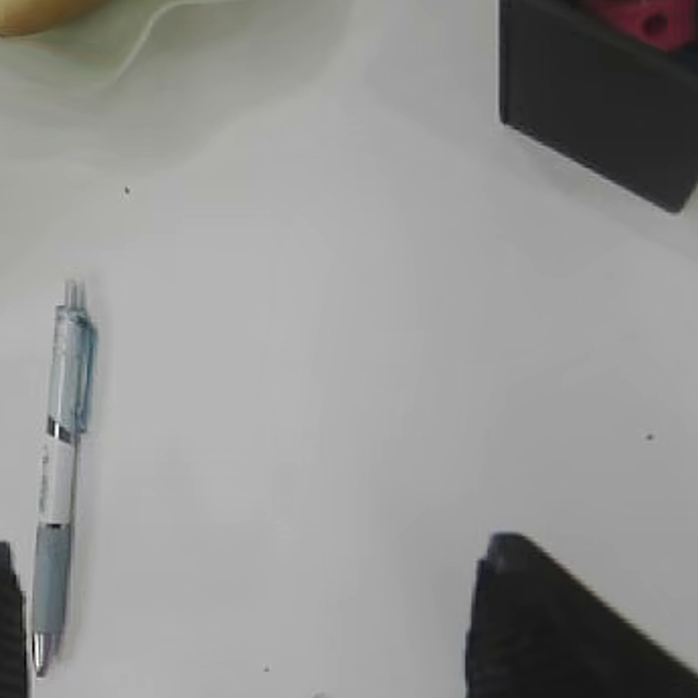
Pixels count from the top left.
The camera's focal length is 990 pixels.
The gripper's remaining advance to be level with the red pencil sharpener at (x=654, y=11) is 22.0 cm.
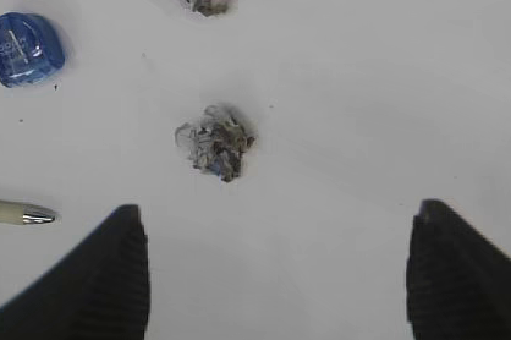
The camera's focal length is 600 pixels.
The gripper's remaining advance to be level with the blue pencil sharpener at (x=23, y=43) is 22.3 cm.
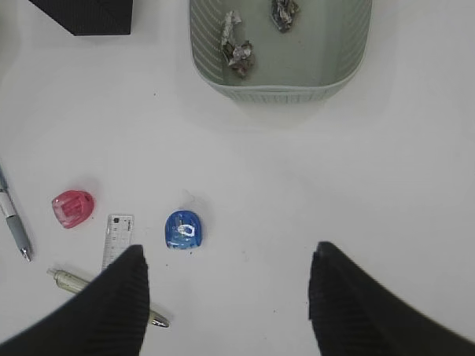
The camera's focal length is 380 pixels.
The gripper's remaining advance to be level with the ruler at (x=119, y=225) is 27.1 cm.
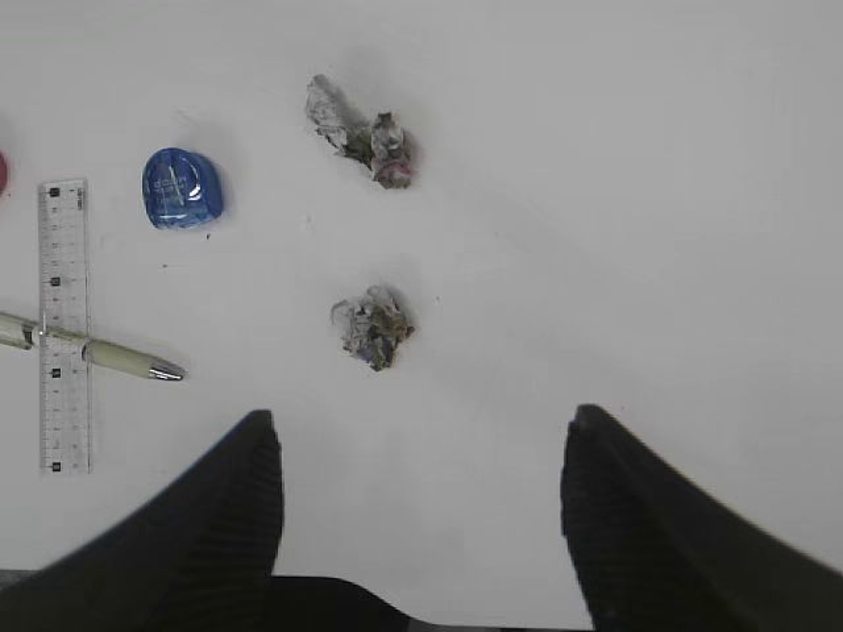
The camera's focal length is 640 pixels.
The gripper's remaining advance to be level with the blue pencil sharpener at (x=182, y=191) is 22.8 cm.
